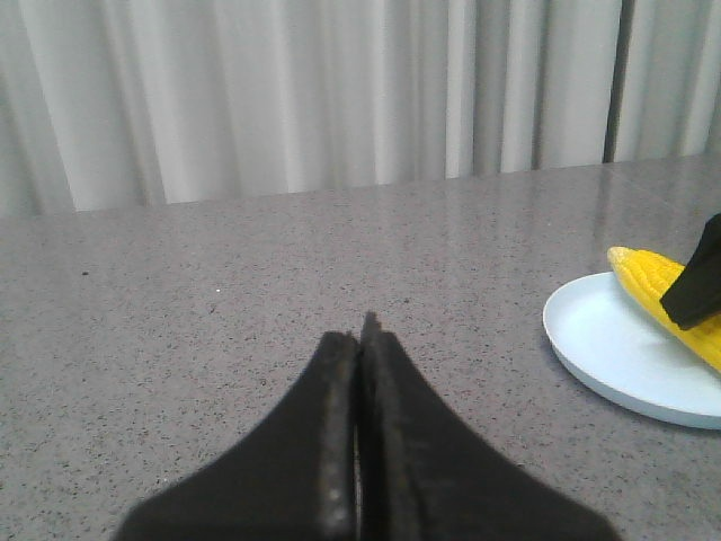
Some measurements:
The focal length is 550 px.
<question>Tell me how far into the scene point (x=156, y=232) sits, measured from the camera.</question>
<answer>Roughly 701 mm from the viewpoint.</answer>
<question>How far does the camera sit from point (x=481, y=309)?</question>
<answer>I'd say 492 mm.</answer>
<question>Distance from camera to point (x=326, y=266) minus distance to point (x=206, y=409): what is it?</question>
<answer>Around 192 mm deeper.</answer>
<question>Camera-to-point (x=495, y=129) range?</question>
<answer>It's about 823 mm away.</answer>
